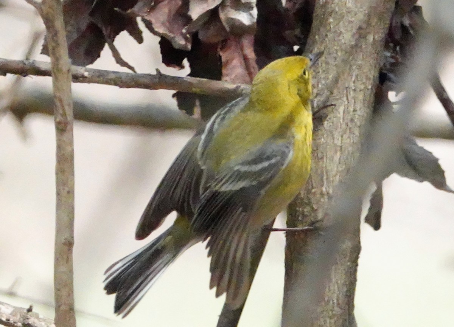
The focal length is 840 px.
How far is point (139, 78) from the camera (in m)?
0.310
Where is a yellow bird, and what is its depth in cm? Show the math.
Location: (227, 186)
Endpoints: (126, 315), (318, 53)
Size in the image = √((318 - 126)² + (315 - 53)²) = 325 px
Real size ≈ 12.5 cm
Depth = focal length · real size / size in the image = 840 · 12.5 / 325 = 32.3 cm
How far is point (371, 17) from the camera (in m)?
0.308
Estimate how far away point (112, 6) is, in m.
0.328
